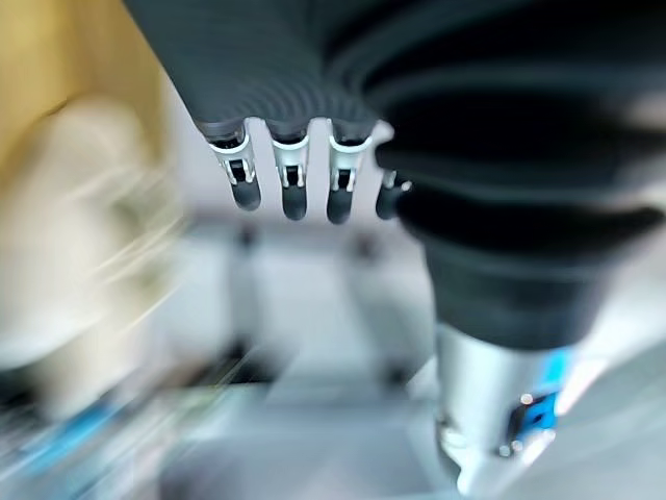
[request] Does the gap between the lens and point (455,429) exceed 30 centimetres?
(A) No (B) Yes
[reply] A
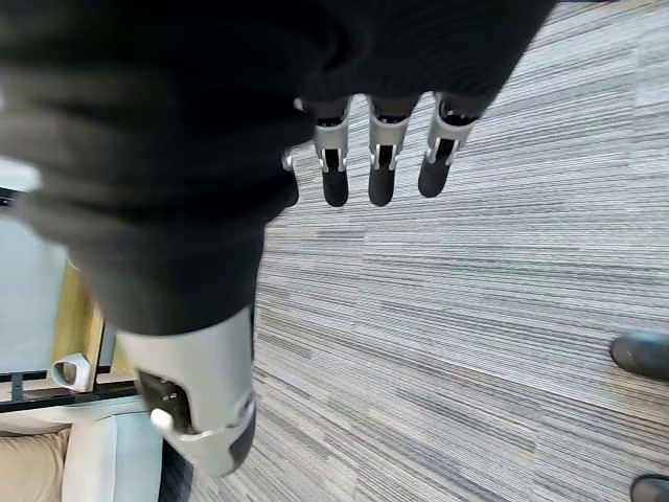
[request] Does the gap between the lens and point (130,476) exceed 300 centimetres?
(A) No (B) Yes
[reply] A
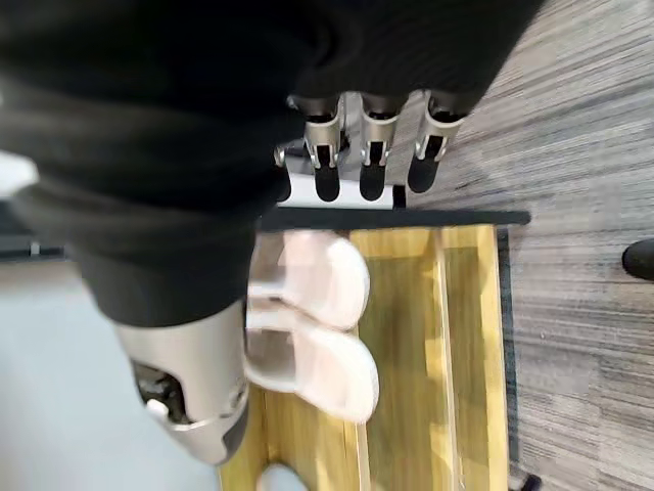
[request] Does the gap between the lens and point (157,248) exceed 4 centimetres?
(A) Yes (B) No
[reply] A
